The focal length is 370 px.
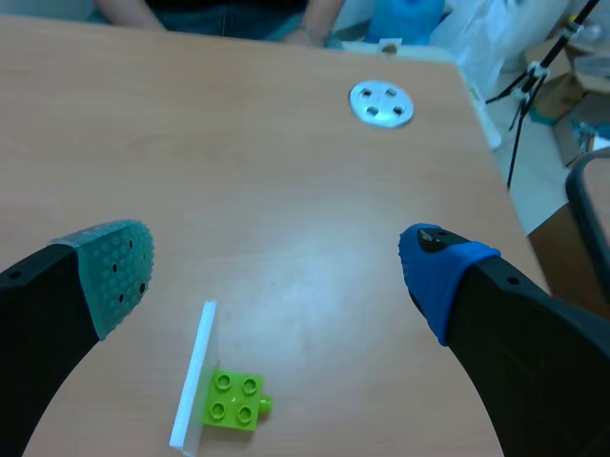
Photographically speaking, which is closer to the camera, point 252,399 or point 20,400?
point 20,400

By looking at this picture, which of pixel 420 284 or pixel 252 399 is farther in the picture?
pixel 252 399

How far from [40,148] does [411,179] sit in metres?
0.34

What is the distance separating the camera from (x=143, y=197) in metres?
0.31

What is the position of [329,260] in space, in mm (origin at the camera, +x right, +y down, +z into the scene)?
(15, 27, 302)

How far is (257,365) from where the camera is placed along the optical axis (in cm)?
25.2

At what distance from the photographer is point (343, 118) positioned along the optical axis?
395 millimetres

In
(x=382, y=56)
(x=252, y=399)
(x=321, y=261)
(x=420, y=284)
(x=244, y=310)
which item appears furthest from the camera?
(x=382, y=56)

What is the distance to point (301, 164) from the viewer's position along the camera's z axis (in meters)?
0.35

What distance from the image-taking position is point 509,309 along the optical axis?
0.255 feet

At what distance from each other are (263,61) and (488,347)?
16.49 inches

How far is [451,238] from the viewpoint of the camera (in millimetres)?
104

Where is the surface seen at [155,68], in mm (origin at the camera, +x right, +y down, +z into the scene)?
(-166, -170, 397)

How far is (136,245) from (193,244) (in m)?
0.18

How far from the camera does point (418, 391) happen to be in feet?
0.84

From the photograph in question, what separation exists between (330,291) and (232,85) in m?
0.25

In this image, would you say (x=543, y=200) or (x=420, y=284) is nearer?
(x=420, y=284)

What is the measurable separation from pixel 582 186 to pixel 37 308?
454mm

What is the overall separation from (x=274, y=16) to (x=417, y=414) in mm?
707

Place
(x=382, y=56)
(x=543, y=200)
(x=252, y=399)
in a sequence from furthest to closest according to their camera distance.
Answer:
(x=543, y=200) > (x=382, y=56) > (x=252, y=399)

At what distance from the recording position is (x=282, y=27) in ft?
2.31

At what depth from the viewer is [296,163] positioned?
0.35 meters

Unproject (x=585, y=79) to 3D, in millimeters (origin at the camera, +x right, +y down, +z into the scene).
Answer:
(1073, -575, 1435)
